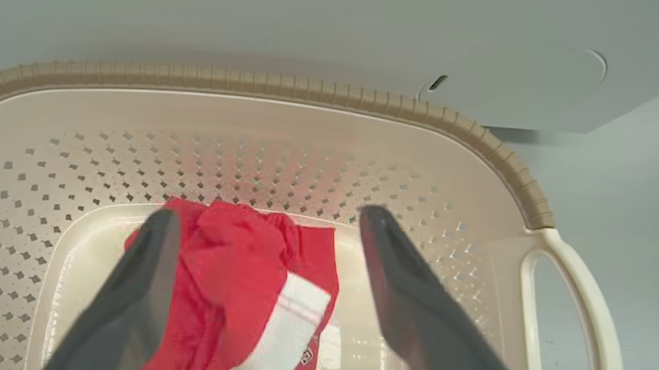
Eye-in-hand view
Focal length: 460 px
Q: Of the cream basket at pixel (226,78) and the spot at pixel (298,215), which sits deeper in the scene?
A: the spot at pixel (298,215)
Q: The clothes at pixel (244,299) is how far from the camera? Answer in metres.
A: 0.227 metres
Q: In three-dimensional space, how far apart are the spot at pixel (125,200) and the spot at pixel (298,215)? Answer in metres.
A: 0.117 metres
Q: What's the distance from my viewpoint to the spot at pixel (256,266)? Answer in metres.
A: 0.244 metres
Q: Guess how far the spot at pixel (658,40) is from the lens. Answer in metres.
A: 0.259 metres
Q: Which is farther from the spot the photo was taken from, the spot at pixel (630,45) or the spot at pixel (11,207)?
A: the spot at pixel (630,45)
Q: Find the depth of the spot at pixel (125,200). Answer in metres.
A: 0.294 metres
